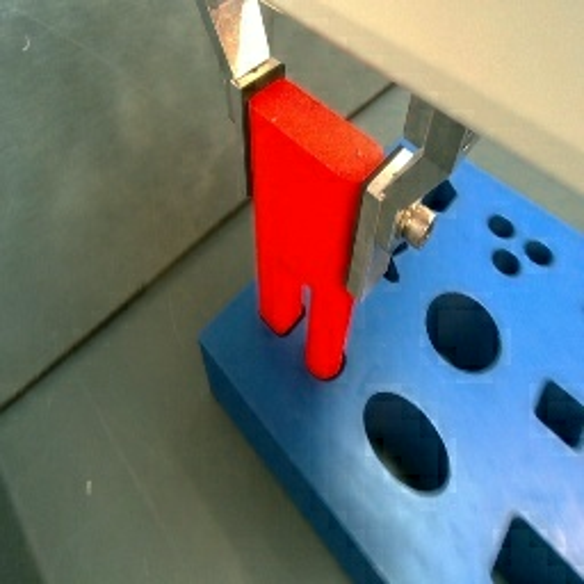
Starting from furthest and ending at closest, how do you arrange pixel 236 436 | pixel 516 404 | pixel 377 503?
pixel 236 436
pixel 516 404
pixel 377 503

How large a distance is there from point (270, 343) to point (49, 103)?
194 millimetres

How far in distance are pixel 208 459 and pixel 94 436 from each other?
7.4cm

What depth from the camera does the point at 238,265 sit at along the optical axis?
0.294 meters

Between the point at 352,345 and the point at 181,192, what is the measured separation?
173 millimetres

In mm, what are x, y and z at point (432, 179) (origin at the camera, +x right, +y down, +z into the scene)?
(42, -25, 101)

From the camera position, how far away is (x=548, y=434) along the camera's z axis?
0.179 meters

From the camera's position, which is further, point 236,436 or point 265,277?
point 236,436

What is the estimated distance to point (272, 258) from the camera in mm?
164

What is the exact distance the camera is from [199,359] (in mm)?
252

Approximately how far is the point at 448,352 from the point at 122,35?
0.958 feet

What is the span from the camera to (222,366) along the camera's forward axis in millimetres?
194

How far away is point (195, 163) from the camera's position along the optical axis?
0.296 meters

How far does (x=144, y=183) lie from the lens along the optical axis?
27.4 centimetres

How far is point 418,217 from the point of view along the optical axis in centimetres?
10.9

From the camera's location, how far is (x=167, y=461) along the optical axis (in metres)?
0.217

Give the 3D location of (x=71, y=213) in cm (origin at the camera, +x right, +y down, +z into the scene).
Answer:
(-14.9, -4.3, 24.7)

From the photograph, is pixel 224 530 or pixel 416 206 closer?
pixel 416 206

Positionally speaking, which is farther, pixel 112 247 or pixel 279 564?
pixel 112 247

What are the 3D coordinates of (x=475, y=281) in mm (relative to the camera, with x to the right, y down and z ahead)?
(121, -6, 226)

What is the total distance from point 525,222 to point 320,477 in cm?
20.5

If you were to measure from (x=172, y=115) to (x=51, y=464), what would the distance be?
204 millimetres

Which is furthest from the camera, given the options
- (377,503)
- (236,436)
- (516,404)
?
(236,436)
